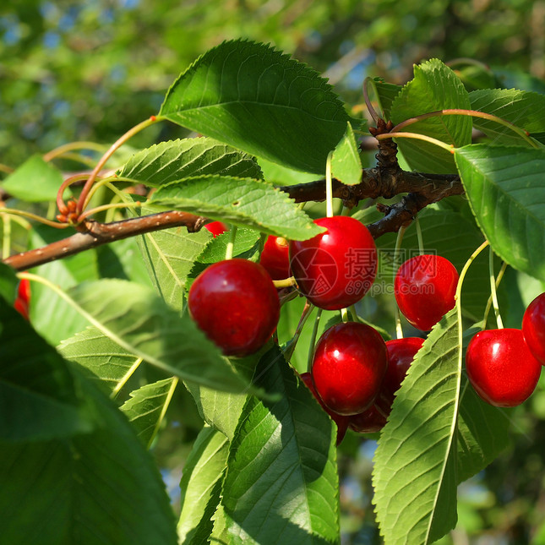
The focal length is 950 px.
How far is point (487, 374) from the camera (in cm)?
24.6
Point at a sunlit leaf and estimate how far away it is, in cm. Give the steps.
Pixel: (258, 104)
Endpoints: (177, 79), (343, 131)
Size in pixels = √((343 - 177)² + (131 - 79)²) = 174 px
Real size ≈ 4.7 cm
Depth = focal length × real size / size in pixels = 950 × 4.7 / 174 = 25.7 cm
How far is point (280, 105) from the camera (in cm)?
25.6
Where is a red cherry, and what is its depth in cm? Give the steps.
Pixel: (235, 306)
Endpoints: (215, 263), (256, 351)
Size in pixels = √((256 - 215)² + (351 - 263)²) = 97 px
Real size ≈ 2.2 cm
Depth = focal length × real size / size in pixels = 950 × 2.2 / 97 = 21.5 cm
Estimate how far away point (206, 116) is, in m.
0.251
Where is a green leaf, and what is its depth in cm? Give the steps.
Pixel: (427, 437)
Endpoints: (405, 542), (452, 310)
Size in pixels = √((452 - 405)² + (542 - 310)²) = 237 px
Real size ≈ 6.2 cm
Depth = focal length × real size / size in pixels = 950 × 6.2 / 237 = 24.9 cm
